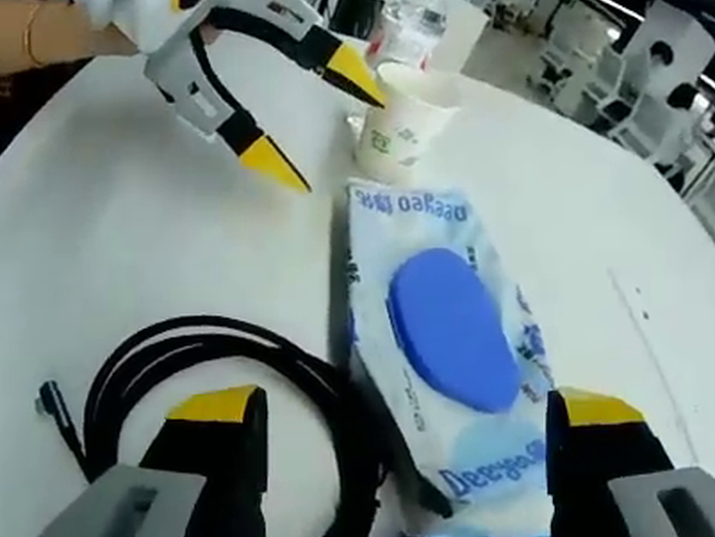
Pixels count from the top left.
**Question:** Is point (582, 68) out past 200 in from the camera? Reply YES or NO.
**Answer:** NO

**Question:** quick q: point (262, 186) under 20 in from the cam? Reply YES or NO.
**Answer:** YES

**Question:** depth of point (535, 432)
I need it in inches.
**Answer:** 7.1 in or so.

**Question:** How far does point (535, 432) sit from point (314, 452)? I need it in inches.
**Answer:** My estimate is 4.7 in.

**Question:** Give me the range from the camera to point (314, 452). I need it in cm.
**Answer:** Somewhere near 16.3 cm.

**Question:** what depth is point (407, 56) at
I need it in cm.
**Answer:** About 28.1 cm from the camera.

